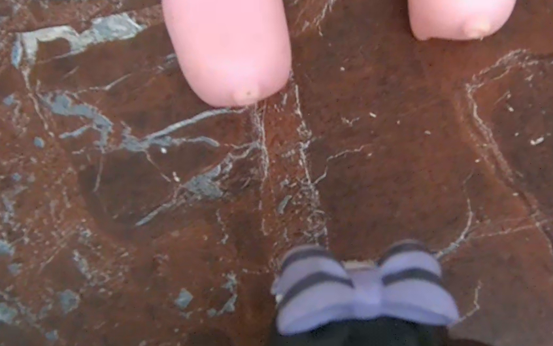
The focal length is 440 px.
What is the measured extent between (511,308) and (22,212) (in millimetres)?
137

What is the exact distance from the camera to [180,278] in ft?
0.398

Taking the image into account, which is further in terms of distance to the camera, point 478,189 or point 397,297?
point 478,189

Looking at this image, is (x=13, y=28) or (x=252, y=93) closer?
(x=252, y=93)

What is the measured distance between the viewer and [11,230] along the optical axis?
4.96 inches

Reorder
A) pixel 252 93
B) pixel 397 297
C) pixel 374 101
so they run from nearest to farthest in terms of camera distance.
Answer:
pixel 397 297
pixel 252 93
pixel 374 101

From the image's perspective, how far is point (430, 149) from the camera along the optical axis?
4.97 inches

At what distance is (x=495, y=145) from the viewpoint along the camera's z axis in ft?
0.413

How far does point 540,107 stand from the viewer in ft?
0.419

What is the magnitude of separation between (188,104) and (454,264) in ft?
0.287

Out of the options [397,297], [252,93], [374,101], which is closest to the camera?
[397,297]

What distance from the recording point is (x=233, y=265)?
0.121m

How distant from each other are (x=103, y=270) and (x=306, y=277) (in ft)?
0.240

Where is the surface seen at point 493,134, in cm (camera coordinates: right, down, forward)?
(6.6, -1.1, 12.7)

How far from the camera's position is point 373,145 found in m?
0.127

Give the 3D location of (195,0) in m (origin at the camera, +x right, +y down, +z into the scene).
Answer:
(-0.019, -0.039, 0.111)

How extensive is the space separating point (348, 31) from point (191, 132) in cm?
5.5

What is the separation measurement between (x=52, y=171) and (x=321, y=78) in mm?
79

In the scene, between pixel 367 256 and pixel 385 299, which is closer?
pixel 385 299

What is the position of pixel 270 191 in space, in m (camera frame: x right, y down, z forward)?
(-0.001, 0.005, 0.125)

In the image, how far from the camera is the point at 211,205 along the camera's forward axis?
12.5cm

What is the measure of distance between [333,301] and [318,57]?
0.083m

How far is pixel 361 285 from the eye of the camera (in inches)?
2.81
